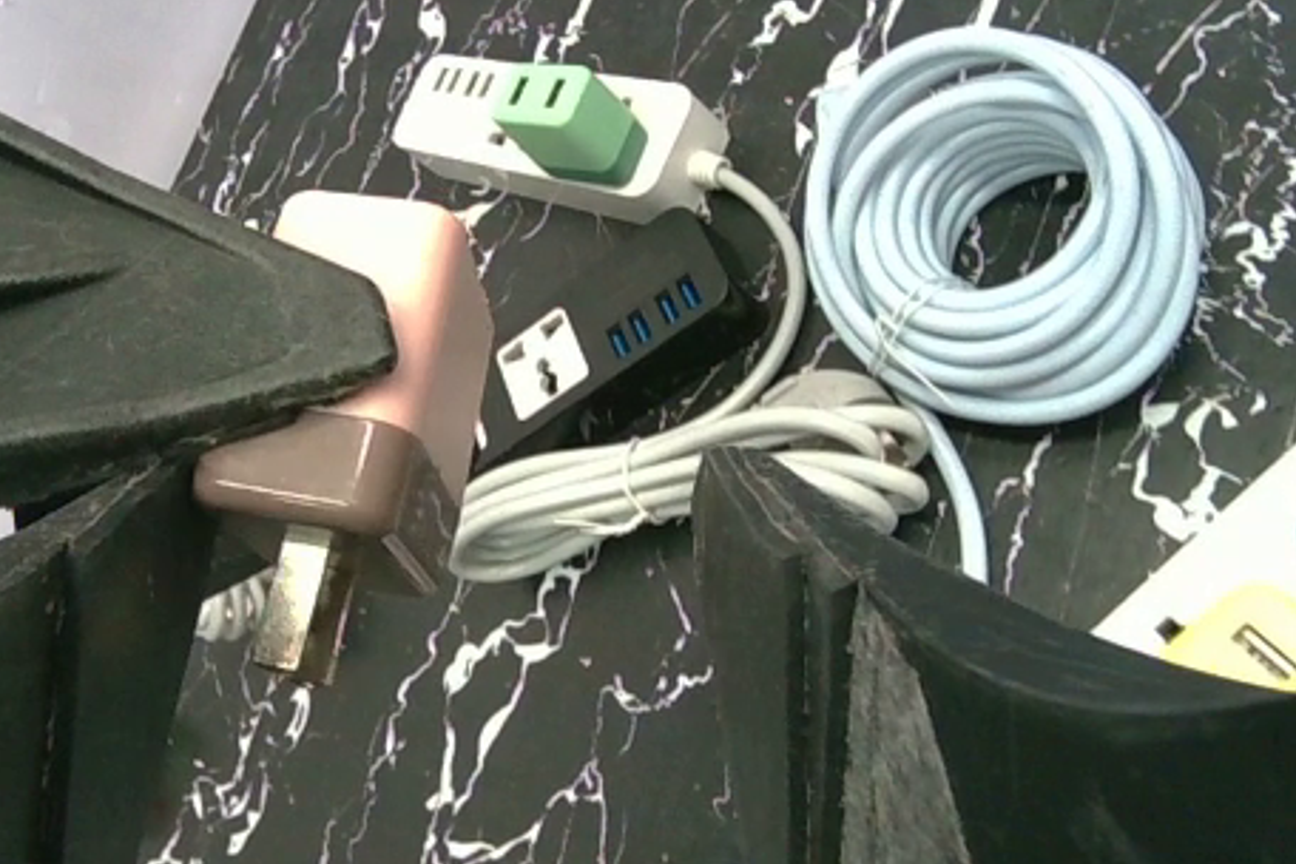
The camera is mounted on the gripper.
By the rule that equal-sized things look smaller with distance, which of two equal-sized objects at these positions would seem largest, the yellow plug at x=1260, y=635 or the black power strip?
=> The yellow plug
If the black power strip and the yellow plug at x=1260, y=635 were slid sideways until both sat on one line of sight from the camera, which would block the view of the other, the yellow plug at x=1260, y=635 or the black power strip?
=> The yellow plug
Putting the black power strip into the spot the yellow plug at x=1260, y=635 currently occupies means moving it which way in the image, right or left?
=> Right
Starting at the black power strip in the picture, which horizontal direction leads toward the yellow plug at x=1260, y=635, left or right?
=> Right
